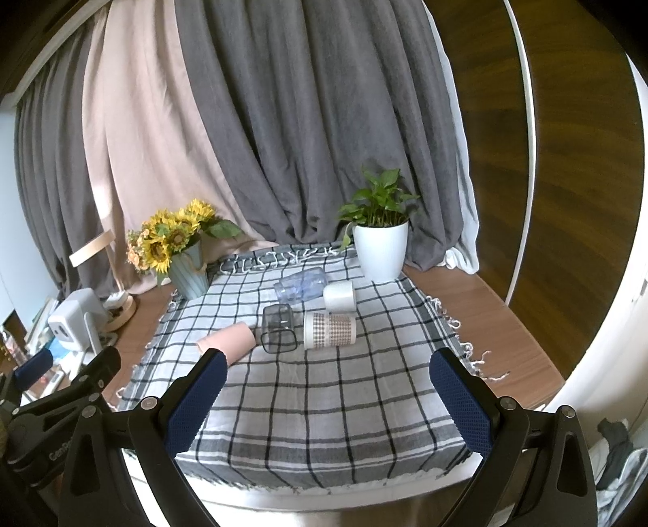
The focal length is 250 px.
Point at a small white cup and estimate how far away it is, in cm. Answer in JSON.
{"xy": [338, 293], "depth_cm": 51.2}
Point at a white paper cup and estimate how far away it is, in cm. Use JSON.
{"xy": [325, 330], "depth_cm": 42.8}
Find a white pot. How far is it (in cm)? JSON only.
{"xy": [381, 247], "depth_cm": 56.3}
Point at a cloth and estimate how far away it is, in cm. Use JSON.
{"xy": [307, 92], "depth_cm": 48.1}
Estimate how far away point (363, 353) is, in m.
0.437
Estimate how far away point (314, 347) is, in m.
0.439
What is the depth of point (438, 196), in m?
0.536
